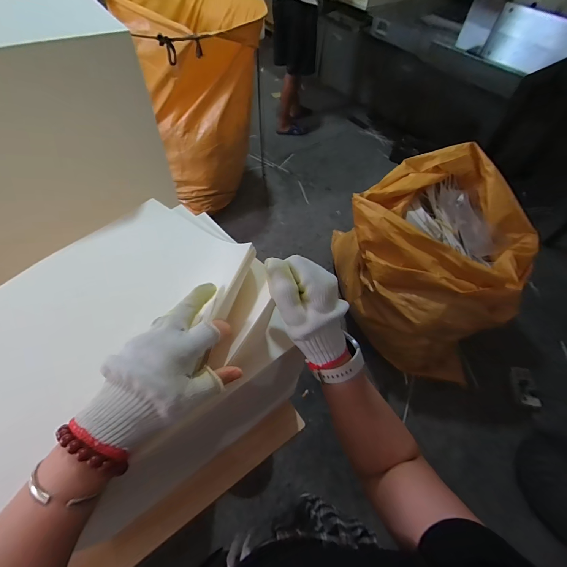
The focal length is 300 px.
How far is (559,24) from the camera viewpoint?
147.2cm

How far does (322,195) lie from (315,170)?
0.26 m

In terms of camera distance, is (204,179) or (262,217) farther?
(262,217)

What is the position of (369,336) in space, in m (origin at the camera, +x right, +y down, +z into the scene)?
(0.397, 0.243, 1.377)

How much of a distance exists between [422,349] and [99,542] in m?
1.23

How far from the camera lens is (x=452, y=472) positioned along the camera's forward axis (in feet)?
3.79

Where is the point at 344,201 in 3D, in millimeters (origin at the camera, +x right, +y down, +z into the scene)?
(394, -530, 1949)

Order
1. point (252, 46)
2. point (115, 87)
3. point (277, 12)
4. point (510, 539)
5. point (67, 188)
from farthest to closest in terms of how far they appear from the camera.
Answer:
point (277, 12), point (252, 46), point (510, 539), point (67, 188), point (115, 87)

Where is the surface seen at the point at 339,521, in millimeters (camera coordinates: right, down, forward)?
(89, 376, 473)

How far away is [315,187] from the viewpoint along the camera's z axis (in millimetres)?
2095

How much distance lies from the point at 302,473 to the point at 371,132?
2.30 meters

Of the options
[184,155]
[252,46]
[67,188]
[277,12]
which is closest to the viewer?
[67,188]

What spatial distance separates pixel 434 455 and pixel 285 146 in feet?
7.00

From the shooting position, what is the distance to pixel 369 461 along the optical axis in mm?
351

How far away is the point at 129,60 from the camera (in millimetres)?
426

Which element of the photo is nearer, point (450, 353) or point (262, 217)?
point (450, 353)

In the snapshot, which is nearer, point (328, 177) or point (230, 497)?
point (230, 497)

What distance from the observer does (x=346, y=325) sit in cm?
149.6

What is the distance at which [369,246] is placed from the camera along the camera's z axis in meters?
1.19

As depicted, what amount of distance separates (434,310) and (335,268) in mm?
599

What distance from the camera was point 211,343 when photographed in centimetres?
28.6

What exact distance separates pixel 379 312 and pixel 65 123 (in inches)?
44.33

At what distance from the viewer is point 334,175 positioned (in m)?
2.12
